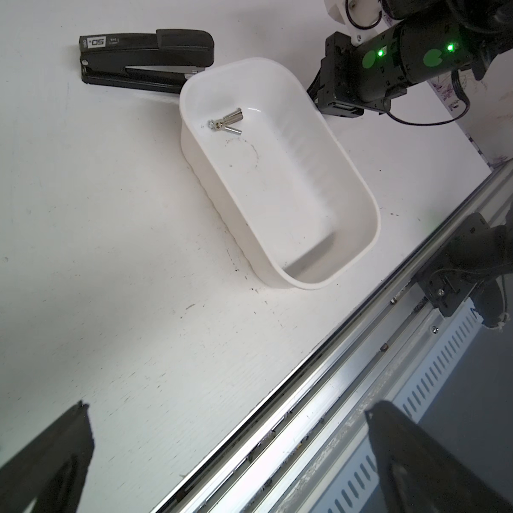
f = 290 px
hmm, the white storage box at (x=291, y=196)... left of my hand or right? right
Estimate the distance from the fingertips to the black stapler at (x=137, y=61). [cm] 35.5
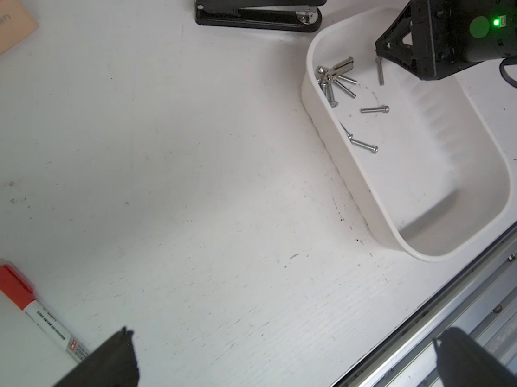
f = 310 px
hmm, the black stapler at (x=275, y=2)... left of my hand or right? left
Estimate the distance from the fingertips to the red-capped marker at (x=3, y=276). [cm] 29.4
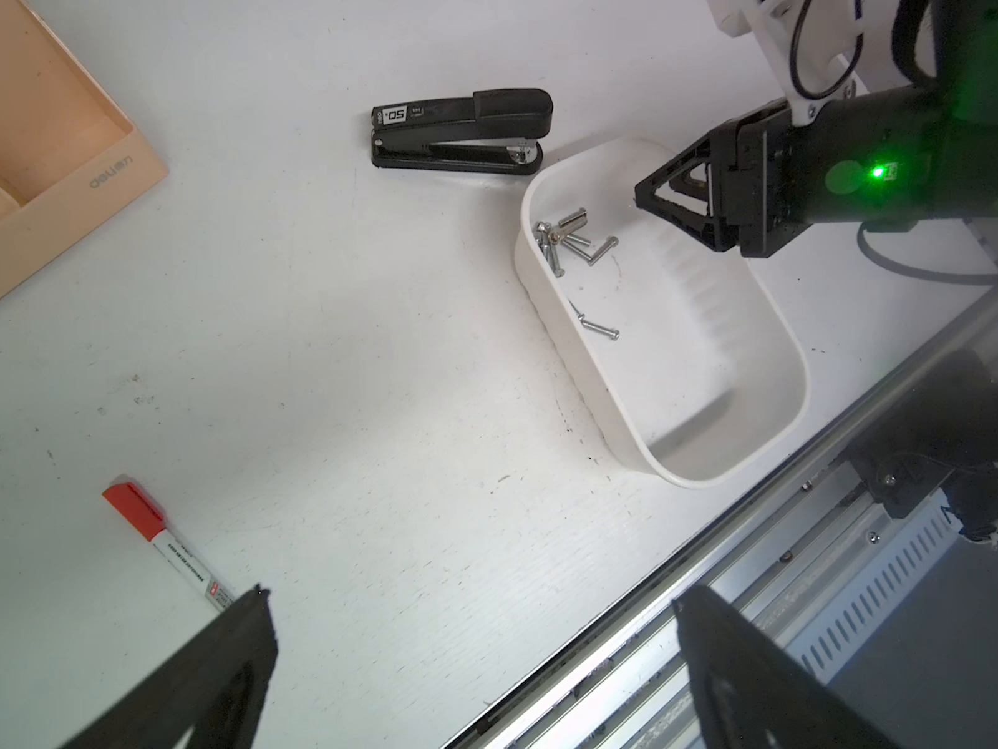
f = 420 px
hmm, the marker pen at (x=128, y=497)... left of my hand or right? left
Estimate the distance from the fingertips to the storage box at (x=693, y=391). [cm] 33.3
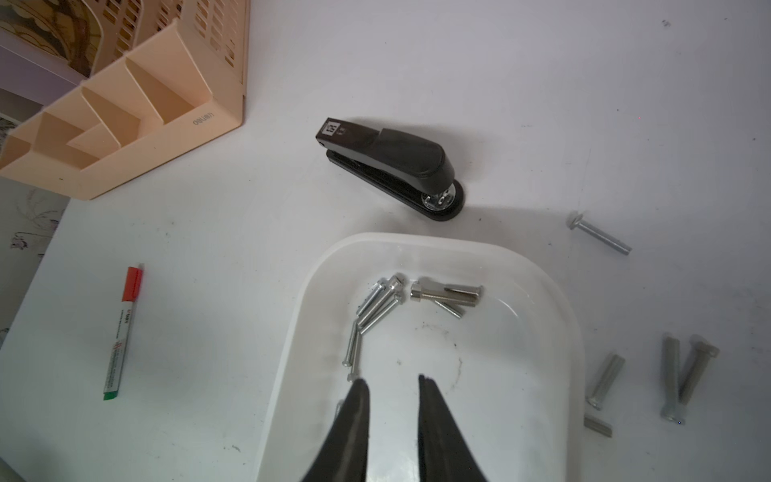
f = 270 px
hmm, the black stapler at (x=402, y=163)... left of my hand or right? right
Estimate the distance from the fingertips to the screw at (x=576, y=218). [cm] 18.2
